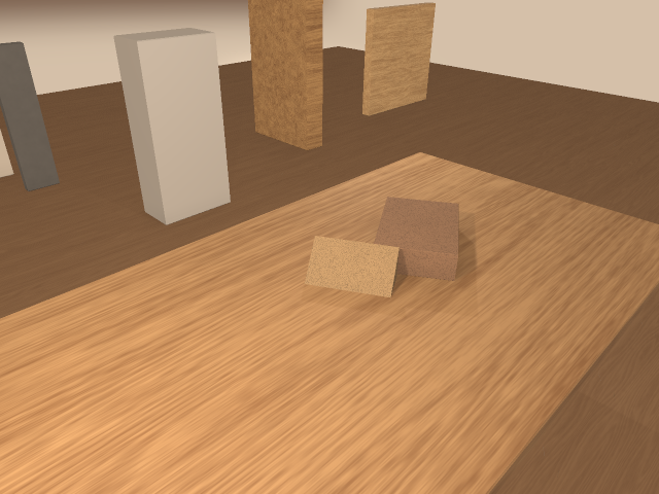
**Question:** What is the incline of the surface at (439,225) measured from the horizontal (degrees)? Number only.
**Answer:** 0

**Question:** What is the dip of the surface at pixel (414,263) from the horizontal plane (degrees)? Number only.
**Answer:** 90

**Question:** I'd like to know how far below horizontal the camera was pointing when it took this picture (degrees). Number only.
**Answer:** 30

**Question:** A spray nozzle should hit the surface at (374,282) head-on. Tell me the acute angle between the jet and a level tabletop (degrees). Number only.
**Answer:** 47

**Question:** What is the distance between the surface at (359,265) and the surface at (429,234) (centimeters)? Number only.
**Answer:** 16

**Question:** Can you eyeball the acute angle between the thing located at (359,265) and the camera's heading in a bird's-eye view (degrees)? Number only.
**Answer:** 76

